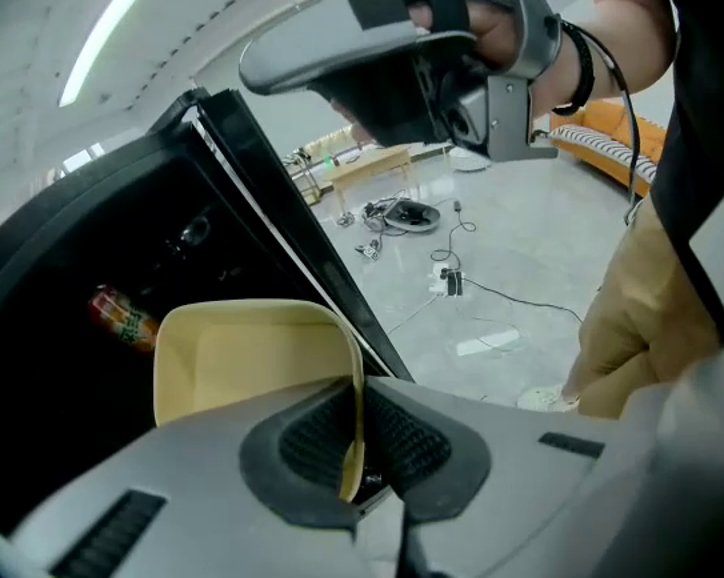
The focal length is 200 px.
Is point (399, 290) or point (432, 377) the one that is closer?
point (432, 377)

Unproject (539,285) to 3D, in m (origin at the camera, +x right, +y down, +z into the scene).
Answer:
(1.016, -0.008, 0.954)

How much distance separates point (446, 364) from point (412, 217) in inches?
47.94

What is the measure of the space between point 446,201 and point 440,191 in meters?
0.231

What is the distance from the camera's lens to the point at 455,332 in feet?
3.299

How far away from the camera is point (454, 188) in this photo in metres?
1.832

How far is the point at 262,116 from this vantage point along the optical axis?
2104 millimetres

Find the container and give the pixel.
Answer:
(246,362)

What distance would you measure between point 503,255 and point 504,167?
148.4cm

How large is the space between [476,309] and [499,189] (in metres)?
1.363

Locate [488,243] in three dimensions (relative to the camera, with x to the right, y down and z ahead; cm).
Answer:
(89.3, -31.6, 127.6)

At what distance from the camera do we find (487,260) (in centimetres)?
119.6

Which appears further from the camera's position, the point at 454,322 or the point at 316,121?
the point at 316,121

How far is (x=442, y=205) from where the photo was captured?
1710 millimetres

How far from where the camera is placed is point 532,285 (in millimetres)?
972

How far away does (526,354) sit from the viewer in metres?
0.794

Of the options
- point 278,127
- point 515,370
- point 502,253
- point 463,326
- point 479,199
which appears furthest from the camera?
point 278,127

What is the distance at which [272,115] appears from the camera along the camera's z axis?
2124mm
